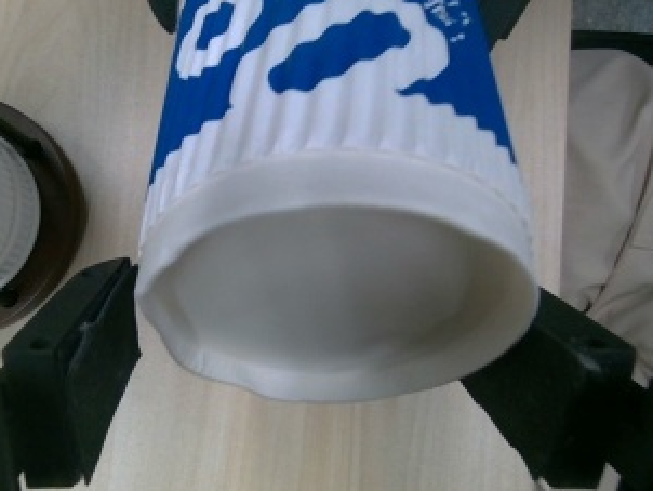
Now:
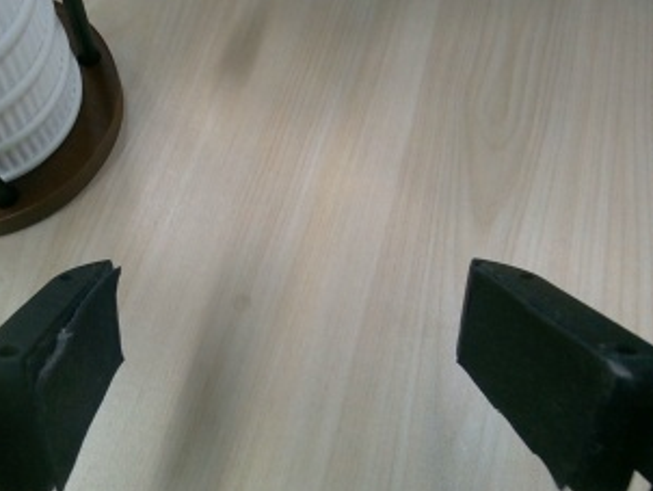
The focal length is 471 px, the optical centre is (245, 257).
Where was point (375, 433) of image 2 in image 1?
[335, 407]
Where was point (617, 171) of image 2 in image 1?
[525, 128]
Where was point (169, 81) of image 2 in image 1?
[107, 141]
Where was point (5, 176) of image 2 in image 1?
[0, 285]
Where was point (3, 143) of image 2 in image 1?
out of view
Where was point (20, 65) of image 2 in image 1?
out of view
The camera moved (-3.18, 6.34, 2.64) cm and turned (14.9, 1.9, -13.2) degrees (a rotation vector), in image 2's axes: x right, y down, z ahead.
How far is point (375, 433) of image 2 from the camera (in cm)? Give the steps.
Match in image 1: (335, 407)
Lens distortion: small
With the camera's turn undone = (335, 407) rotated by (-14.9, -1.9, 13.2) degrees = (273, 574)
Shift in y = 574 − 433 = 141 px
Pixels from centre = 574 − 257 = 317 px
Depth = (focal length × move down − pixels from centre × move ahead) / shift = (471 × 6.34 − 317 × 2.64) / 141 = (2986.14 − 836.88) / 141 = 2149.26 / 141 = 15.2 cm
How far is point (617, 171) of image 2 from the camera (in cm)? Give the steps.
Match in image 1: (525, 128)
Lens distortion: small
With the camera's turn undone = (525, 128) rotated by (-14.9, -1.9, 13.2) degrees = (507, 316)
Shift in y = 316 − 171 = 145 px
Pixels from centre = 316 − 257 = 59 px
Depth = (focal length × move down − pixels from centre × move ahead) / shift = (471 × 6.34 − 59 × 2.64) / 145 = (2986.14 − 155.76) / 145 = 2830.38 / 145 = 19.5 cm
